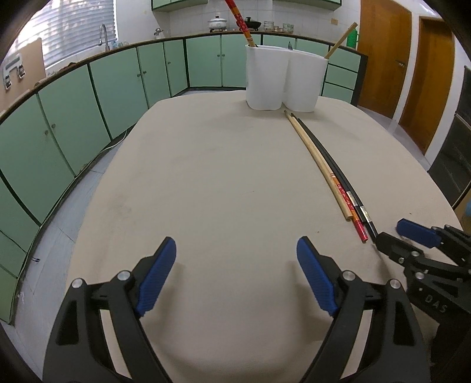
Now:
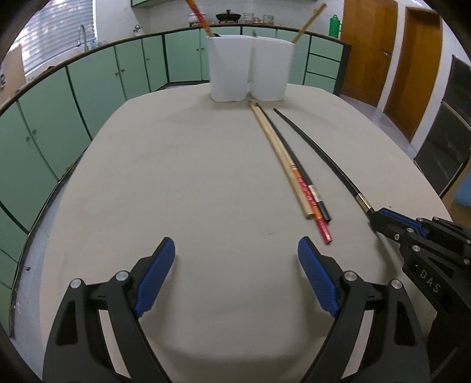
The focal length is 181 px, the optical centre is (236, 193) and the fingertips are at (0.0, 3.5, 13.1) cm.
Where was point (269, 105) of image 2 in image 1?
[302, 116]
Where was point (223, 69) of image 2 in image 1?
[261, 79]
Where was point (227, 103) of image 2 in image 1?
[264, 111]
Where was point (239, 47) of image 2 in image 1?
[277, 59]
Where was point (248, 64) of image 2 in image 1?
[285, 75]
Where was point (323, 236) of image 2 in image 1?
[359, 236]
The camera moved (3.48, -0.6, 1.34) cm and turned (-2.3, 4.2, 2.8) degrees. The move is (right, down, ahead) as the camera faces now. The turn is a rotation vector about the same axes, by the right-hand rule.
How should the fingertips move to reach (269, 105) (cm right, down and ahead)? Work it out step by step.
In image 1: (302, 116)
Lens distortion: too large to triangulate
Depth by eye ≈ 28.1 cm
Right of the camera ≈ 5.7 cm
Down from the camera ≈ -15.0 cm
From the fingertips = (right, down, depth) − fingertips = (5.7, -15.0, 28.1) − (0.0, 3.5, 13.1) = (5.7, -18.5, 15.0) cm
If I closed now, would that point be between the fingertips? no
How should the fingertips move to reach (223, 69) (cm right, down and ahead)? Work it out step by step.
In image 1: (261, 79)
Lens distortion: too large to triangulate
Depth by eye ≈ 23.5 cm
Right of the camera ≈ -2.0 cm
Down from the camera ≈ -19.2 cm
From the fingertips = (right, down, depth) − fingertips = (-2.0, -19.2, 23.5) − (0.0, 3.5, 13.1) = (-2.0, -22.7, 10.4) cm
If I closed now, would that point be between the fingertips? no
